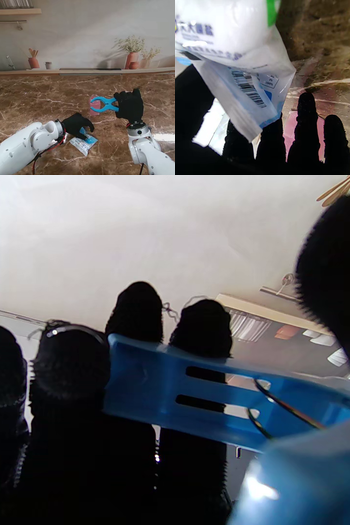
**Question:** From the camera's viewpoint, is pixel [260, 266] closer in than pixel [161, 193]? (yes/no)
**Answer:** No

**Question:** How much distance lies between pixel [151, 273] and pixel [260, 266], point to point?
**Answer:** 10.6 inches

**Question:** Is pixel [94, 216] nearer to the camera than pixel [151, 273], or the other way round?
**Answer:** Pixel [94, 216]

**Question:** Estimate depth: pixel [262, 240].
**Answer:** 26.2 inches

